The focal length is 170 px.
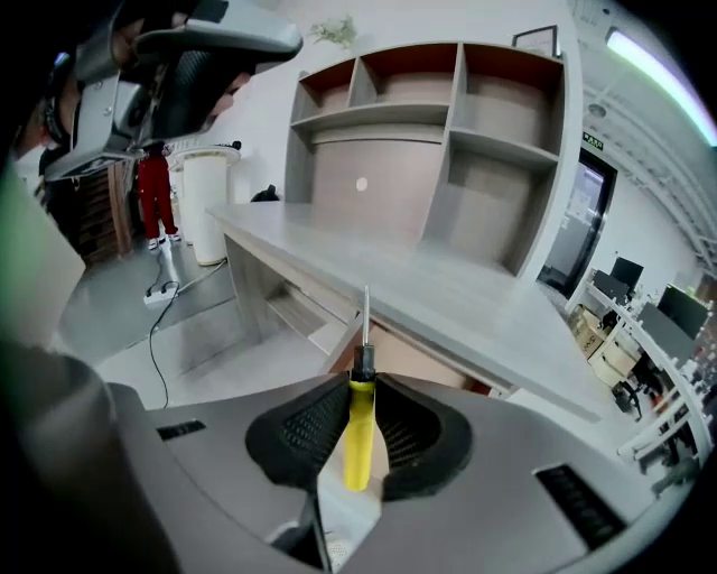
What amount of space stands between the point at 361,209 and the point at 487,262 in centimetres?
48.0

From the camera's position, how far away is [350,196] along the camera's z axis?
2.081 ft

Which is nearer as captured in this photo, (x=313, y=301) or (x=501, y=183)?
(x=501, y=183)

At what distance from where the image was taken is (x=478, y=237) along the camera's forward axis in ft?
1.419

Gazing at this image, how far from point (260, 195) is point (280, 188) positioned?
0.417ft

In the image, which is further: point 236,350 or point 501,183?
point 236,350

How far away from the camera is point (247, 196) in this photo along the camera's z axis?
1.184 m

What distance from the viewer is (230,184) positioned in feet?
4.143

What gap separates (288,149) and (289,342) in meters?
0.950

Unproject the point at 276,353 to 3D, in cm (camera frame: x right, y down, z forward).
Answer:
(-45.3, 35.0, 79.6)

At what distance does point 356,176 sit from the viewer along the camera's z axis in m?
0.584

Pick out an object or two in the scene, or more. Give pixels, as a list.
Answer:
- pulled-out drawer (421, 357)

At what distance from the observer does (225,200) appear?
91.9cm

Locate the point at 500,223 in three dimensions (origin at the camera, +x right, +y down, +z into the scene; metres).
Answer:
(0.389, -0.179, 0.383)

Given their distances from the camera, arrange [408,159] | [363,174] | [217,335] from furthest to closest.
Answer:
[217,335] > [363,174] > [408,159]

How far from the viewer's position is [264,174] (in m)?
0.929

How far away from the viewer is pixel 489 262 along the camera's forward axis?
0.404 metres

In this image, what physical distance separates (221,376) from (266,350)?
0.265m
